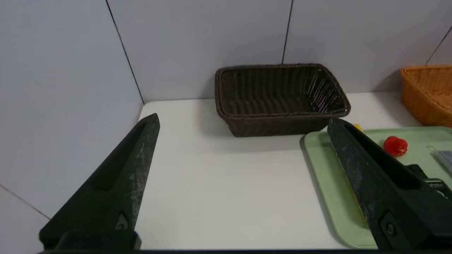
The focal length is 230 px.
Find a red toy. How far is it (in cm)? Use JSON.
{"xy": [396, 145], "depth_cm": 49.4}
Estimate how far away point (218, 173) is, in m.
0.494
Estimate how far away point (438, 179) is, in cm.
43.5
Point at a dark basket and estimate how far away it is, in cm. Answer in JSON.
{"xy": [281, 99], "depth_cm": 64.3}
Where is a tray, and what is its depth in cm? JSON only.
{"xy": [426, 138], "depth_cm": 54.0}
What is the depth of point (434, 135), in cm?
54.6
